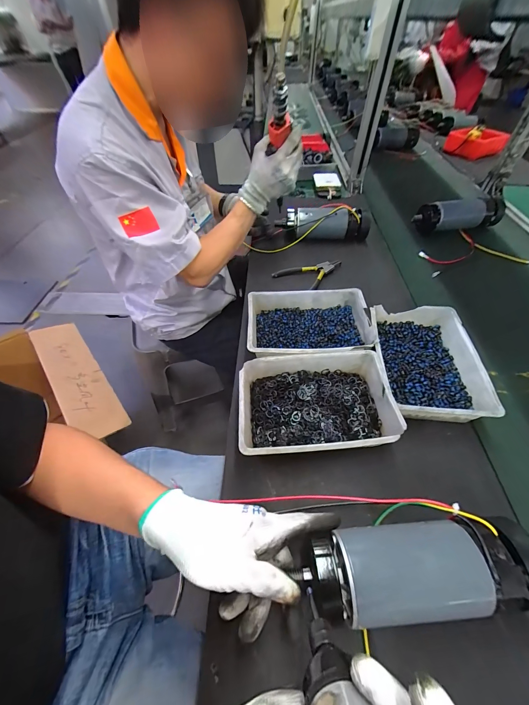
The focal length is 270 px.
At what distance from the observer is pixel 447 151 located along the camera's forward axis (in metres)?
1.19

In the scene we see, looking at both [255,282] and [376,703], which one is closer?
[376,703]

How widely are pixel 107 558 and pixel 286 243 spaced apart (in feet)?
2.34

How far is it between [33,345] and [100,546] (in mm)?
926

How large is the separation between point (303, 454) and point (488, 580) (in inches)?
7.90

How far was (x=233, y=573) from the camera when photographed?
0.23 m

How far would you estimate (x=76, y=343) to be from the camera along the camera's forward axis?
1.04m

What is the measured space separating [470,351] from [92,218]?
0.70 metres

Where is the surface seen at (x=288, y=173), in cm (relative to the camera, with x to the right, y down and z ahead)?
(4.3, -32.4, 49.0)

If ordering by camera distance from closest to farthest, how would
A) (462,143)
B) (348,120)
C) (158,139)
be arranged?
(158,139), (462,143), (348,120)

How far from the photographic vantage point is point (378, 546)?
0.26 meters

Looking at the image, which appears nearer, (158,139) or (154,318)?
(158,139)

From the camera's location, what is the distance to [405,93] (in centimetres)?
189.9

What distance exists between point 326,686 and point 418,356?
41.8 centimetres

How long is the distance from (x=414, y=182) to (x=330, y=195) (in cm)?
54.4

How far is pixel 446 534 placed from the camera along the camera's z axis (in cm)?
25.6

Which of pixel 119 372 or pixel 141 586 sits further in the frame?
pixel 119 372

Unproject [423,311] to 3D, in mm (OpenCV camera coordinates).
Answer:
(277, -71, 475)

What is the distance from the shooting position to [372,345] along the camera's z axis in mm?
420

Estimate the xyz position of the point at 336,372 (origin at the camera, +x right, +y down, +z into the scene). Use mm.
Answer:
(114, 32, 429)

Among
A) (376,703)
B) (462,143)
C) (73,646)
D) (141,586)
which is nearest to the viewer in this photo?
(376,703)

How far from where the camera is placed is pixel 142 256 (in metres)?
0.51

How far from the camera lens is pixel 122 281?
685mm
